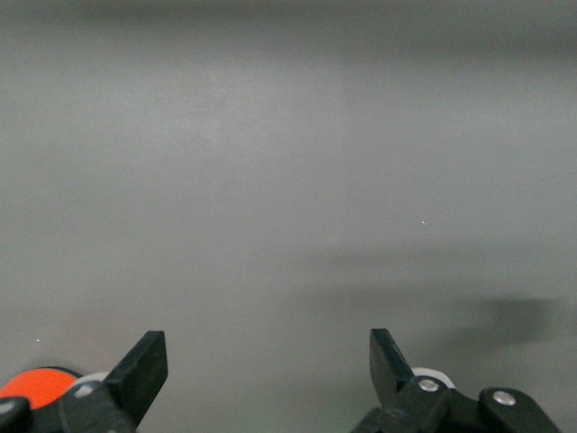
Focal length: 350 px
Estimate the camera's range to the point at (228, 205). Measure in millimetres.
597 millimetres
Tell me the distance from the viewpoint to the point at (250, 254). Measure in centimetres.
61.0 centimetres
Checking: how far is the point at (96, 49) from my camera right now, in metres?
0.558 metres
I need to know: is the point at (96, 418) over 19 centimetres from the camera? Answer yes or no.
no
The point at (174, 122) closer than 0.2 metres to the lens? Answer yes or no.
no
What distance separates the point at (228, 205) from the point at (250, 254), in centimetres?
9.4 centimetres
